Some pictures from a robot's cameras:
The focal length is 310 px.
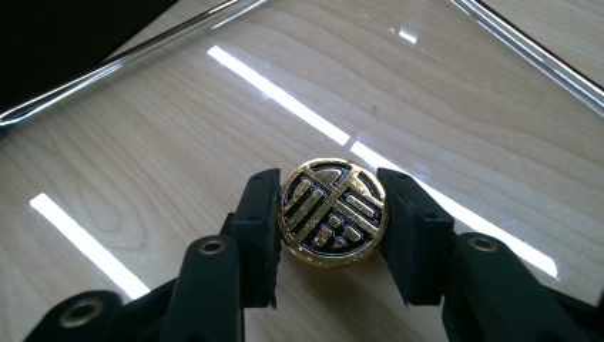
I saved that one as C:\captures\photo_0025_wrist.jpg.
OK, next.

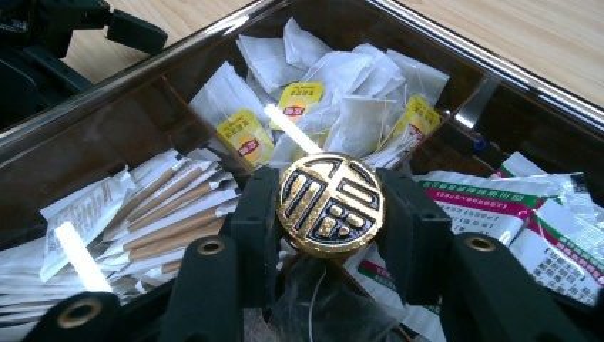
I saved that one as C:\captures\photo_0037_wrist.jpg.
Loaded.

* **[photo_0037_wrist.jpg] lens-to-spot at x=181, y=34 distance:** 11in
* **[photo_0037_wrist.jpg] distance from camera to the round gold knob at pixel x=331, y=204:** 3in
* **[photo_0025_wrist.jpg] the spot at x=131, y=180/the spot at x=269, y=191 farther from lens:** the spot at x=131, y=180
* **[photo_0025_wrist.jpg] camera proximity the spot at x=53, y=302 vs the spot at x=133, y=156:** the spot at x=53, y=302
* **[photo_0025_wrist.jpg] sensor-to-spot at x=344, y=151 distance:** 5in
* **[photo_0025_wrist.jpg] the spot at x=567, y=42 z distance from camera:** 6in
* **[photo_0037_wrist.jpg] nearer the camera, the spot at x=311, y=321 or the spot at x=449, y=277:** the spot at x=449, y=277
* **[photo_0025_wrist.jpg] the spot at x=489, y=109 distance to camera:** 5in
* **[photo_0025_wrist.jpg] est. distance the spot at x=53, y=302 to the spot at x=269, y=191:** 4in
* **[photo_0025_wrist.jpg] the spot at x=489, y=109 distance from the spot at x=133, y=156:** 6in
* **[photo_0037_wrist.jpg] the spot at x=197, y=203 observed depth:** 6in
